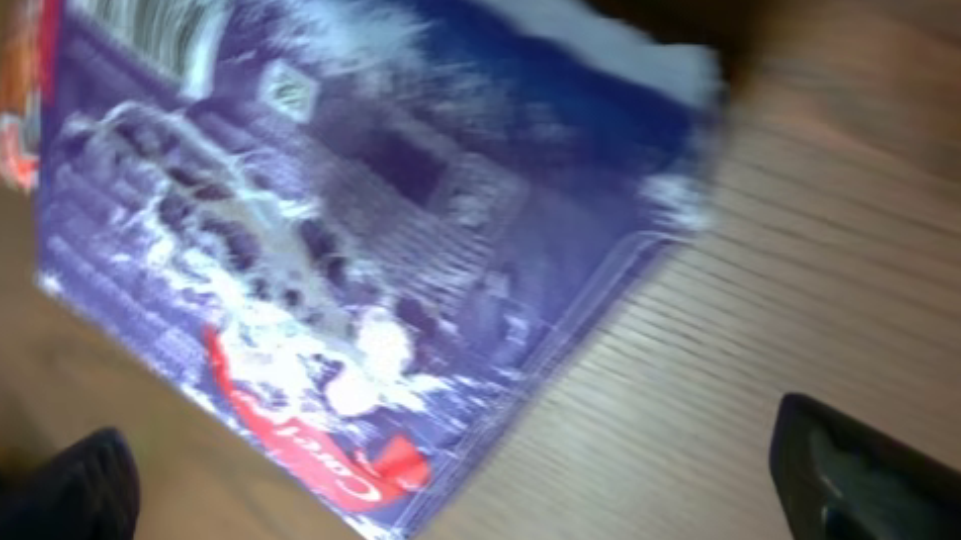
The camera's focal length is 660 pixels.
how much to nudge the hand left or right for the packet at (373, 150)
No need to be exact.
1 centimetre left
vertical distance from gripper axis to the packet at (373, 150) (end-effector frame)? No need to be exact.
4 centimetres up
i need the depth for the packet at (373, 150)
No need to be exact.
10 centimetres
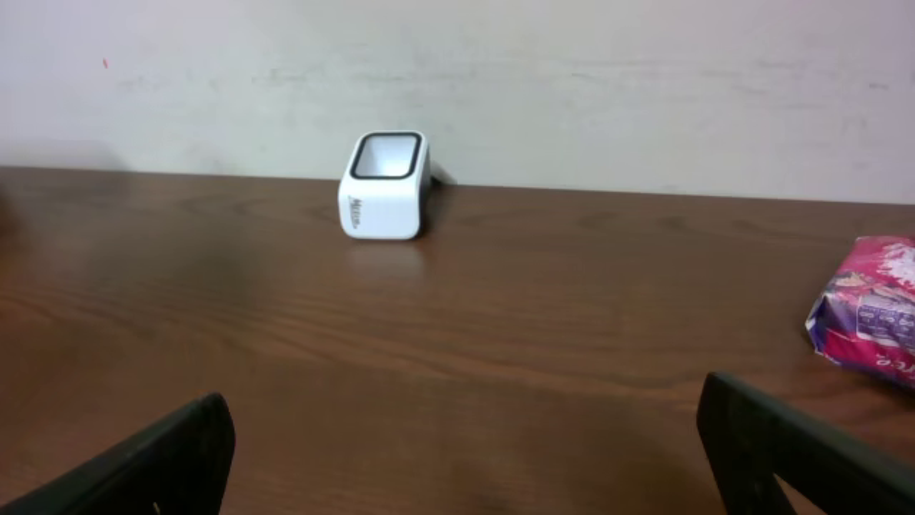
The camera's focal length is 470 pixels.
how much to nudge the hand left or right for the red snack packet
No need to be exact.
27 centimetres right
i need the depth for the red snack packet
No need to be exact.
30 centimetres
